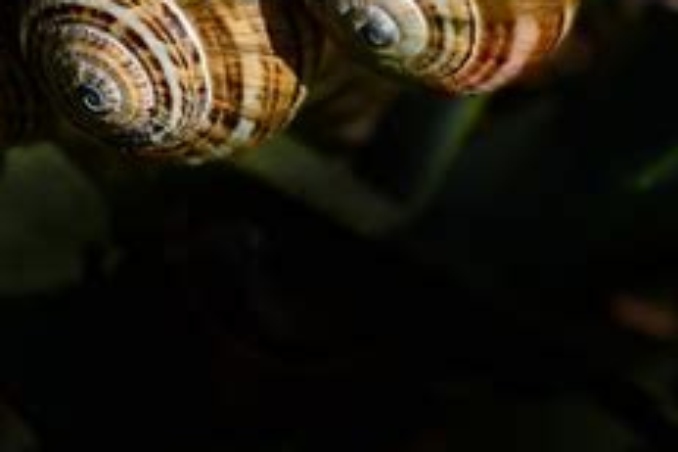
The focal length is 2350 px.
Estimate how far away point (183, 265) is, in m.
0.16
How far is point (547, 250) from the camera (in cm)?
16.3
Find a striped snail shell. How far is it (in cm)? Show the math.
Location: (174, 39)
Endpoints: (22, 45), (315, 33)
Size in the image = sqrt((315 - 22)^2 + (45 - 33)^2) = 293 px
Physical size: about 1.7 cm
Distance = focal length * physical size / size in the image = 2350 * 1.7 / 293 = 13.6 cm
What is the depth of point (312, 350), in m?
0.16
